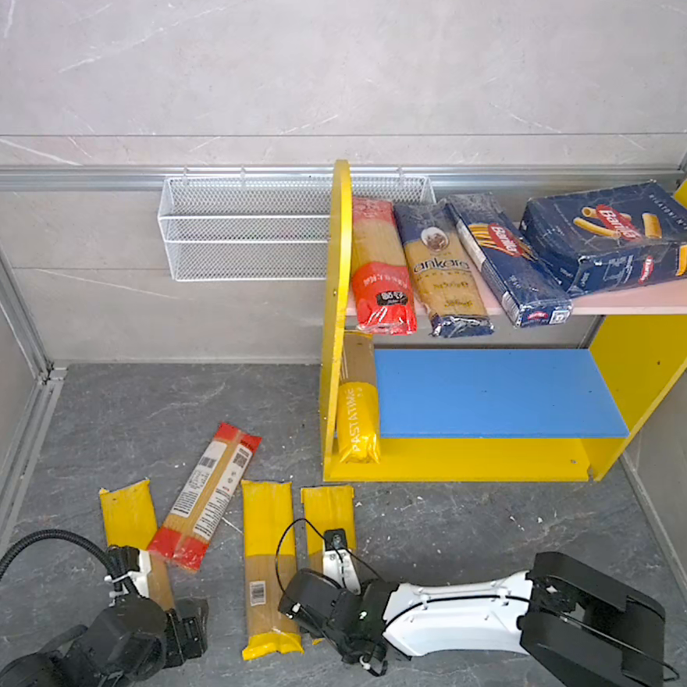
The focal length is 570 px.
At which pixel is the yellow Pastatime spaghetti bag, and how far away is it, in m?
(358, 393), 0.935 m
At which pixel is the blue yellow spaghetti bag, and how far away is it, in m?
(454, 307), 0.692 m
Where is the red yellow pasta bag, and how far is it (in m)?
(382, 284), 0.700 m
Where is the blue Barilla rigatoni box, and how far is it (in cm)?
(586, 238), 72.5 cm
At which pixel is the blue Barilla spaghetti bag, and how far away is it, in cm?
(533, 296), 68.7 cm
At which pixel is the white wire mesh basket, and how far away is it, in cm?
(204, 238), 95.2 cm
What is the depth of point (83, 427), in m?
1.123
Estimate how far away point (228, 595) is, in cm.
90.5
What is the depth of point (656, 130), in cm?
89.7
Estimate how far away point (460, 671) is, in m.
0.834
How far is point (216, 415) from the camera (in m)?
1.138
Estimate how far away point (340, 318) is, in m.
0.745
